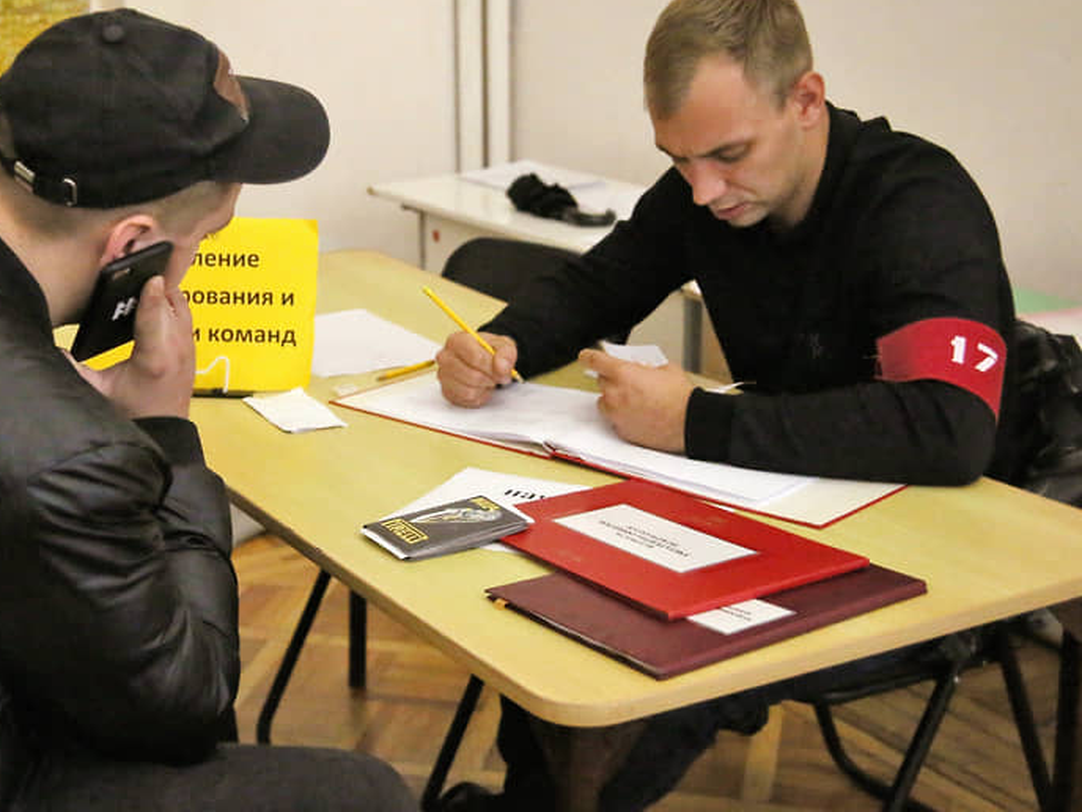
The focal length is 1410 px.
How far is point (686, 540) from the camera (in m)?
1.470
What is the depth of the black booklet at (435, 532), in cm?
156.0
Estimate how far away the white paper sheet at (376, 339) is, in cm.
232.4
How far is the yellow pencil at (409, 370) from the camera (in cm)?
219.6
